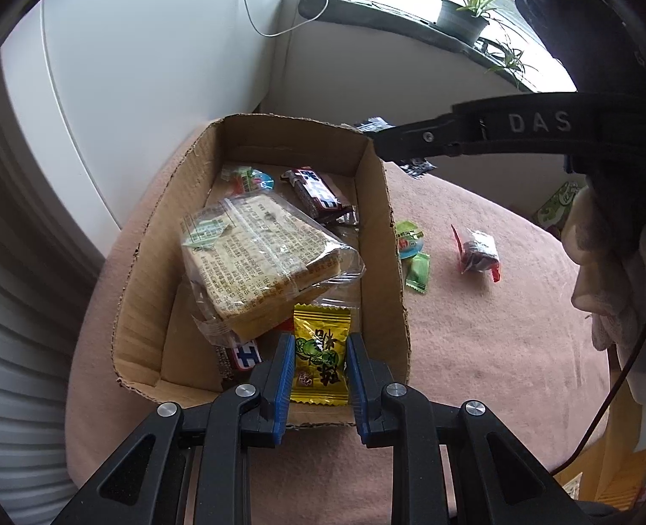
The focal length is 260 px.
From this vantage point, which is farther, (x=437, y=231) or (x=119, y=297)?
(x=437, y=231)

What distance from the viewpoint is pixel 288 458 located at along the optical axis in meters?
0.145

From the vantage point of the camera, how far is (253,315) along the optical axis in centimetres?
13.4

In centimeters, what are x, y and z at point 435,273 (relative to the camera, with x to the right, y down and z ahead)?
(11.9, 1.1, 25.7)

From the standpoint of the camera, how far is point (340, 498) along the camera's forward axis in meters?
0.134

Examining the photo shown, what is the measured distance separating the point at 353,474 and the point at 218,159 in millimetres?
318

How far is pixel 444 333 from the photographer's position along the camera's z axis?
22.5 cm

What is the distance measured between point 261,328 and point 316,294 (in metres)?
0.038

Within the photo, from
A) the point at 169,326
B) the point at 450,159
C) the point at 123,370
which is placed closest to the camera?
the point at 123,370

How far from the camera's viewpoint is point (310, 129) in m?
0.249

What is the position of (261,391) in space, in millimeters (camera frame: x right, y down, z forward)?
(-20, 42, 77)

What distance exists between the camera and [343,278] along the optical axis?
0.524 ft

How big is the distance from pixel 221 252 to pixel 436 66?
709mm

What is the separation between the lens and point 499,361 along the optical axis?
0.715 ft

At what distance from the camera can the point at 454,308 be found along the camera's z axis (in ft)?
0.790

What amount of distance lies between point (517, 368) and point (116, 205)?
465mm

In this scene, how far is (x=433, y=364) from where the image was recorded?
20.4cm

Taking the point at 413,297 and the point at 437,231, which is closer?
the point at 413,297

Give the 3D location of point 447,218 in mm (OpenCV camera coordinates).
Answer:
(159, -57, 305)

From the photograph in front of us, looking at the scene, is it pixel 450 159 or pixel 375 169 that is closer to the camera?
pixel 375 169

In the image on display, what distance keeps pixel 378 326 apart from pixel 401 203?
173 mm

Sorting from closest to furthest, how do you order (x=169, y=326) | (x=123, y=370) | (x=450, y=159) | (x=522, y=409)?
(x=123, y=370) → (x=169, y=326) → (x=522, y=409) → (x=450, y=159)

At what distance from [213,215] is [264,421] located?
0.152 m
